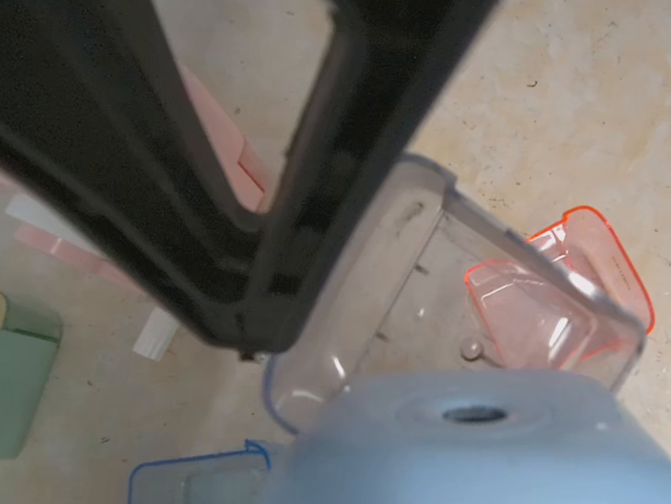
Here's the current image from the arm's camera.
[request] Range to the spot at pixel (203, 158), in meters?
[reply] 0.076 meters
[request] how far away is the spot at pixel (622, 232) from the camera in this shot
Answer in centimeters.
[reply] 20.0 centimeters
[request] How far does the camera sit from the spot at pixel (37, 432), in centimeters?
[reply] 24.2 centimeters
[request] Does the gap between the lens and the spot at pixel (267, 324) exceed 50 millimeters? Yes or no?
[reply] Yes
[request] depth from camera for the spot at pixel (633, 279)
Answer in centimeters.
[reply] 19.1 centimeters
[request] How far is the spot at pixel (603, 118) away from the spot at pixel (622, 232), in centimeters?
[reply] 5.6 centimeters
